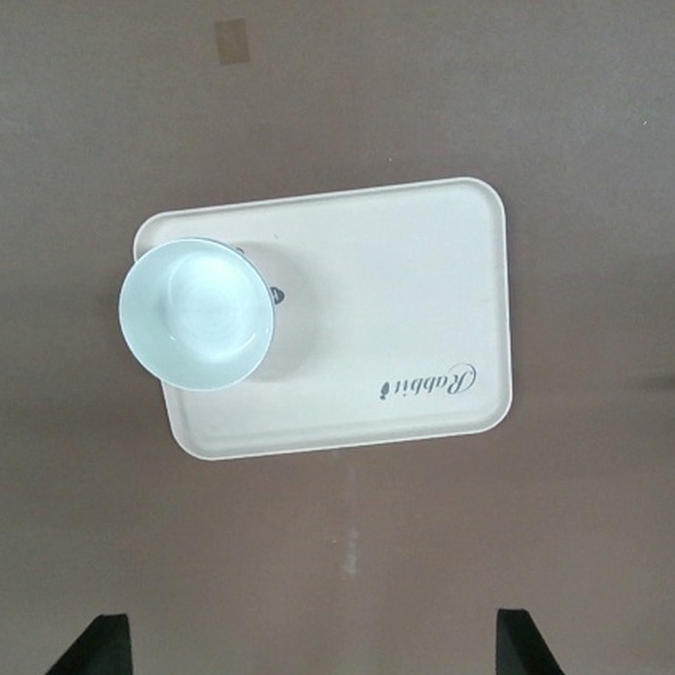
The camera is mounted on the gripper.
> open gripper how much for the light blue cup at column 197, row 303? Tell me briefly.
roughly 0.118 metres
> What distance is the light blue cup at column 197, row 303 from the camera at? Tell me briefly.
0.516 metres from the camera.
